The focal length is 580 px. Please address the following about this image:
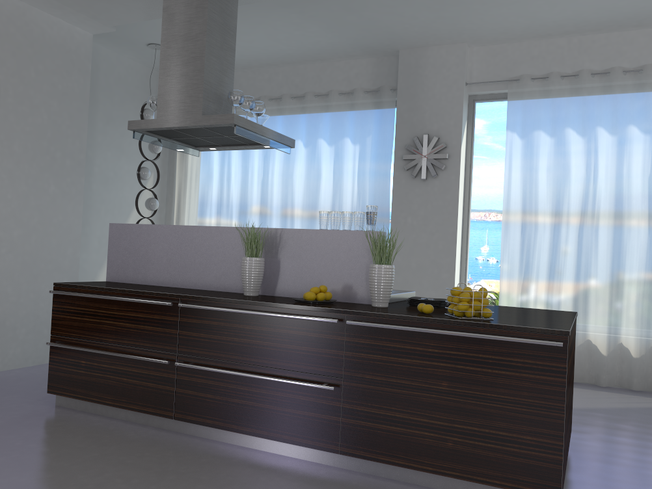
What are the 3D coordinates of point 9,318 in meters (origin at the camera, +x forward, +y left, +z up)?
(5.01, 2.75, -0.64)

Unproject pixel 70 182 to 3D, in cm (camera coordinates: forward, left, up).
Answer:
(553, 245, 60)

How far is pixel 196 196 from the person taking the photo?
769 centimetres

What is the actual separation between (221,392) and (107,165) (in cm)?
461

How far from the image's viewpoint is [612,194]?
559 cm

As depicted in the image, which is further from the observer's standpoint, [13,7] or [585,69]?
[585,69]

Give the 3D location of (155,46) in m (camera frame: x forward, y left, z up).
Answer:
(6.79, 2.01, 2.33)

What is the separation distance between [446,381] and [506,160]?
385 cm

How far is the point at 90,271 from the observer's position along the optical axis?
6.88m

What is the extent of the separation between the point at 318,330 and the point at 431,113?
3.93m

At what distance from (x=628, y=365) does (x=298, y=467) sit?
389cm

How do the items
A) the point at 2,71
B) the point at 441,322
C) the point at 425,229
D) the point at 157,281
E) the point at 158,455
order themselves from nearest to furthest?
1. the point at 441,322
2. the point at 158,455
3. the point at 157,281
4. the point at 2,71
5. the point at 425,229

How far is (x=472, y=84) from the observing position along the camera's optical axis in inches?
248

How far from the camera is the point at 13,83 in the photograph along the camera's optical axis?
4.96 m

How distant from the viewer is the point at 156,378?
3.57 m

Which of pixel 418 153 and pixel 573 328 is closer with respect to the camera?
pixel 573 328

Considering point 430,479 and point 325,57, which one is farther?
point 325,57

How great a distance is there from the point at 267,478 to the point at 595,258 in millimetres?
4186

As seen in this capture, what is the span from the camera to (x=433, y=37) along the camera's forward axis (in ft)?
20.0

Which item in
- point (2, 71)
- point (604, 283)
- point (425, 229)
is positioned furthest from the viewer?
point (425, 229)

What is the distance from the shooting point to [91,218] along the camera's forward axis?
6867 mm

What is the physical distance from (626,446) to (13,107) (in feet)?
17.7

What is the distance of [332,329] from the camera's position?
10.1ft
